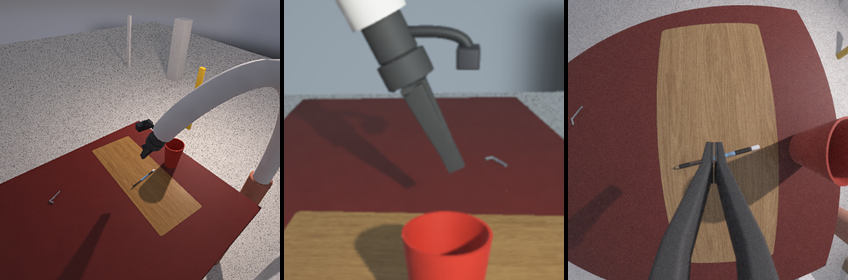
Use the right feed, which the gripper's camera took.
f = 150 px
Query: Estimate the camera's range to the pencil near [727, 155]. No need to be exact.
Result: 23 centimeters.
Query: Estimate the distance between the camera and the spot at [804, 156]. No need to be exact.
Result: 17 centimeters.
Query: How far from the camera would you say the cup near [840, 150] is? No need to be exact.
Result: 16 centimeters.
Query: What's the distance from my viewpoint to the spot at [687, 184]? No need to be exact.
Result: 24 centimeters.
